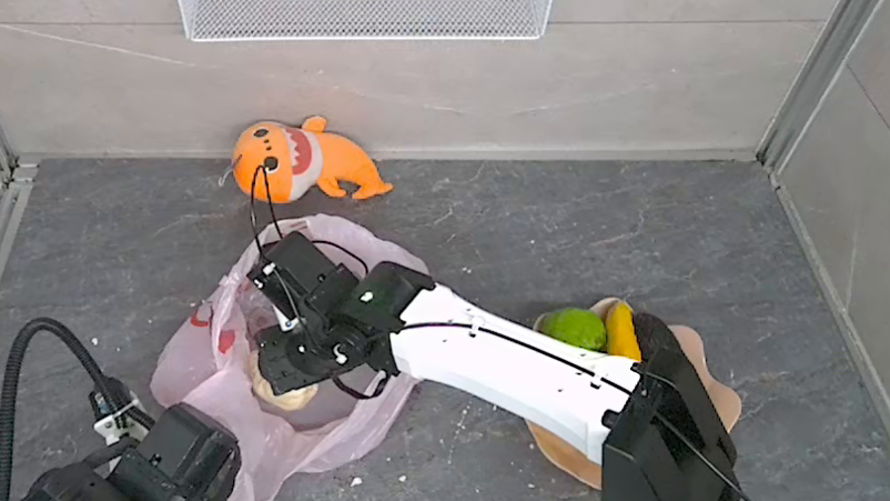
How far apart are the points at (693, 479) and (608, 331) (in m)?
0.401
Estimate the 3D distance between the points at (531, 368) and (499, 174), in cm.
68.4
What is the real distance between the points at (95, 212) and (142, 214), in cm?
6.7
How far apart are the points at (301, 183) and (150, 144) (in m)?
0.281
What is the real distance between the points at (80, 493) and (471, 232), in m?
0.713
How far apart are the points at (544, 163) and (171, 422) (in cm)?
79.5
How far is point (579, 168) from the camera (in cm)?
122.7
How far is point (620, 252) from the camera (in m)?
1.124
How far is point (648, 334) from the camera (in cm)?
93.5
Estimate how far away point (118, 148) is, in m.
1.256
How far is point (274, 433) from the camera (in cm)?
88.2
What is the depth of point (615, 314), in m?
0.956
